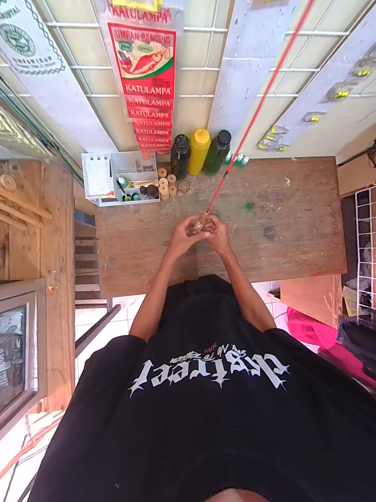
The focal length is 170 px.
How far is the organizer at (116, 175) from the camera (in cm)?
60.9
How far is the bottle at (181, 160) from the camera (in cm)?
57.8
